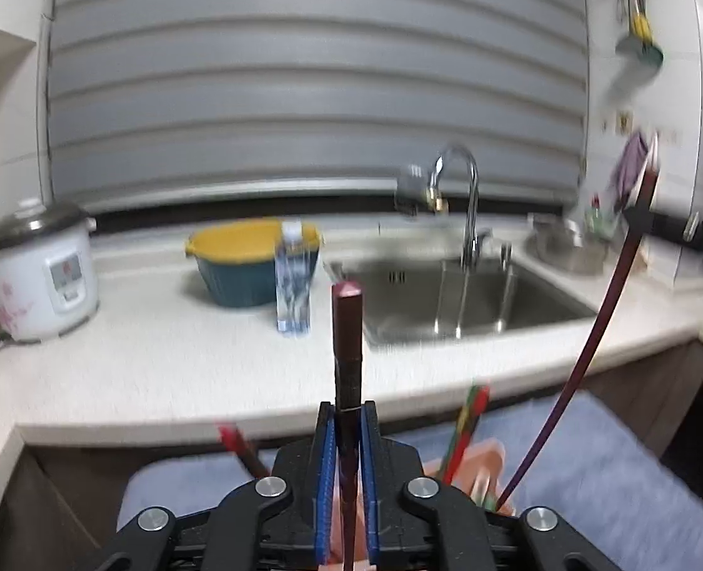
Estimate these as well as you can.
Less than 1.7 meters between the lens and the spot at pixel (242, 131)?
Yep.
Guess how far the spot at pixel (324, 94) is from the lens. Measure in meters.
0.893 meters.
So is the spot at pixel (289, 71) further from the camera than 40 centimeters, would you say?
Yep.
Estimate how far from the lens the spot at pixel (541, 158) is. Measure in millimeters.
1118 millimeters.
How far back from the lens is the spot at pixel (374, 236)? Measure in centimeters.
102.1 centimeters.
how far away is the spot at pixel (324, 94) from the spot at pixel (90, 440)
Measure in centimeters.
89.4 centimeters.
